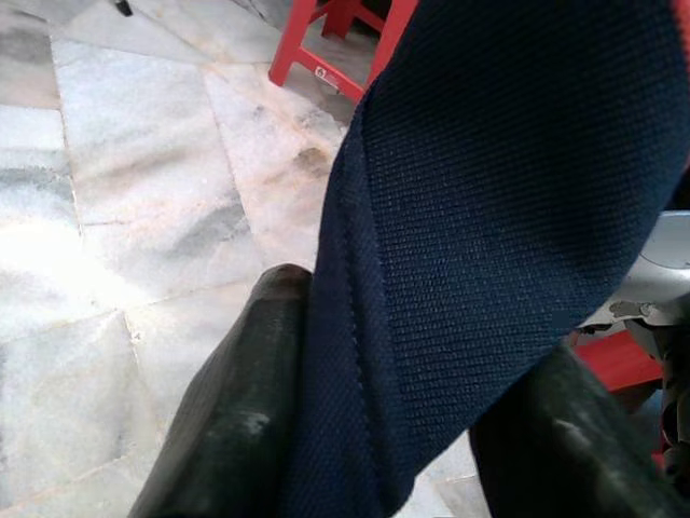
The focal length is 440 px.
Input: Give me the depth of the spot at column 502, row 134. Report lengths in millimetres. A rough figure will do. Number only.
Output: 65
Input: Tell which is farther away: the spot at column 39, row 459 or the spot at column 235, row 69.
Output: spot at column 235, row 69
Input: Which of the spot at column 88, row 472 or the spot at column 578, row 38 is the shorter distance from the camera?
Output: spot at column 578, row 38
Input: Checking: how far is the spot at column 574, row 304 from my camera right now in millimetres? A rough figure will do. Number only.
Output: 64
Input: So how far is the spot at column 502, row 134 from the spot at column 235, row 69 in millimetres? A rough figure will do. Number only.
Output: 1223
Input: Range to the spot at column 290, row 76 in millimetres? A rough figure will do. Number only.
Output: 1198
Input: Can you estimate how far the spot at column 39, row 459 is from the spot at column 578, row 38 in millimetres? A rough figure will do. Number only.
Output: 840
